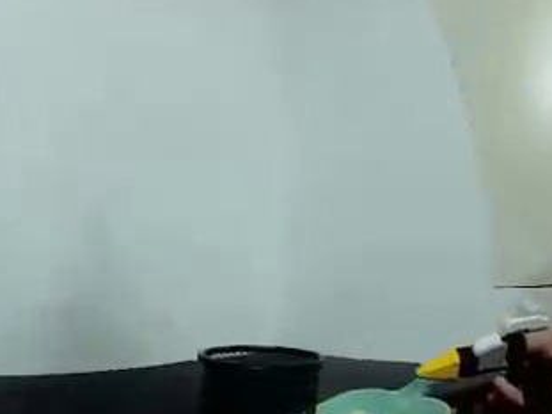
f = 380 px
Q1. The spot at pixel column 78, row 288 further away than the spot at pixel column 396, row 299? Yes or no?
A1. no

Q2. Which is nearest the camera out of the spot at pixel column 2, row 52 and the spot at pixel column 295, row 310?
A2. the spot at pixel column 2, row 52

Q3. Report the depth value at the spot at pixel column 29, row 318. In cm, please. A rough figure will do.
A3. 45 cm

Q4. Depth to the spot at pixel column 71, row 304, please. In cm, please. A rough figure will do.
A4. 51 cm

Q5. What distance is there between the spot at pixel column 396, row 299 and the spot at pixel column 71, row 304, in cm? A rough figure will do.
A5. 63 cm

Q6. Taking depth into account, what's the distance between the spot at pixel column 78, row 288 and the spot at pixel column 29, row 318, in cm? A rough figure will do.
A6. 10 cm

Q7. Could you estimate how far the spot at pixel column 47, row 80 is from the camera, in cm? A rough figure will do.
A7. 53 cm

